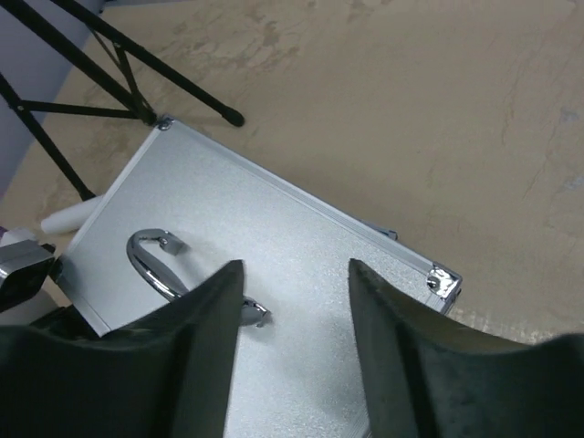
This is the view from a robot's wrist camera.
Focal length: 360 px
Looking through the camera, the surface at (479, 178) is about 346 mm away.
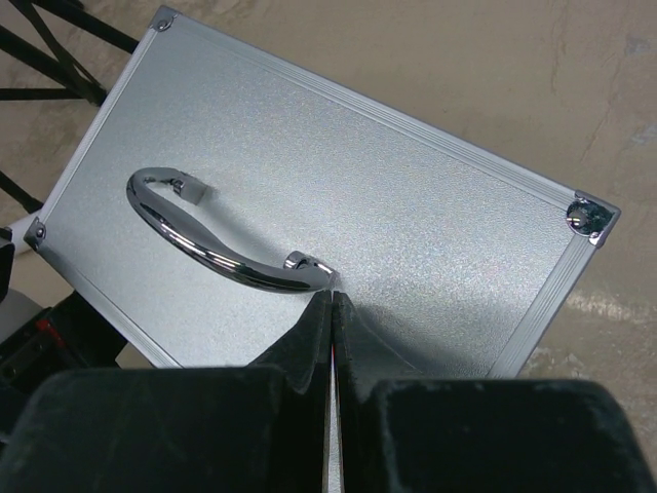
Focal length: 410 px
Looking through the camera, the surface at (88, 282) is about 198 mm away.
